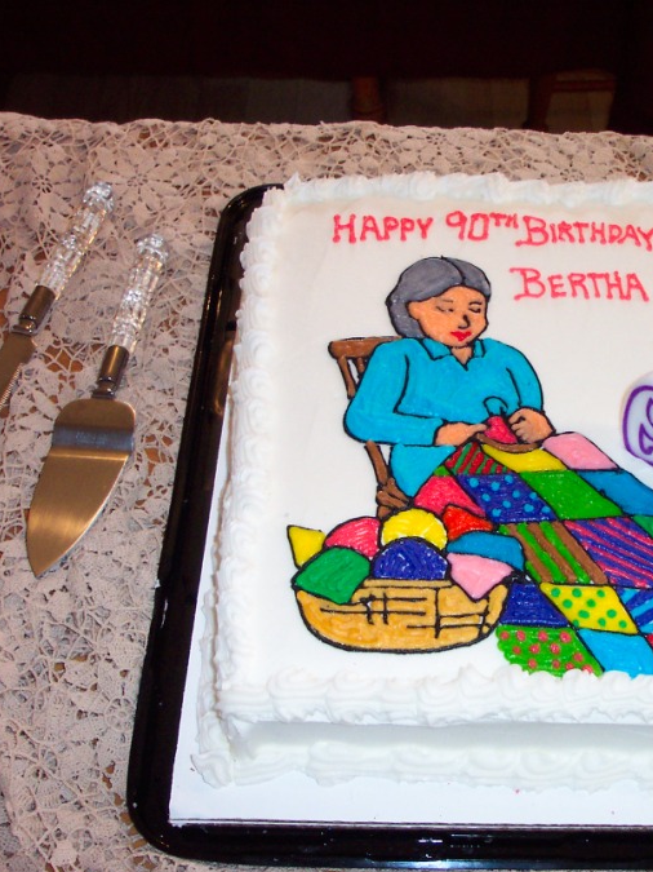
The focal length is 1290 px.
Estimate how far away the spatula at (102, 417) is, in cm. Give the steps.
Endpoints: (166, 255), (26, 555)
Actual size ≈ 21.6 cm
Apparent size = sqrt((166 - 26)^2 + (555 - 255)^2) = 331 px
Depth = focal length * actual size / apparent size = 1290 * 21.6 / 331 = 84.2 cm
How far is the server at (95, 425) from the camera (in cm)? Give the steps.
Endpoints: (166, 258), (26, 554)
Actual size ≈ 21.4 cm
Apparent size = sqrt((166 - 26)^2 + (554 - 258)^2) = 327 px
Depth = focal length * actual size / apparent size = 1290 * 21.4 / 327 = 84.4 cm
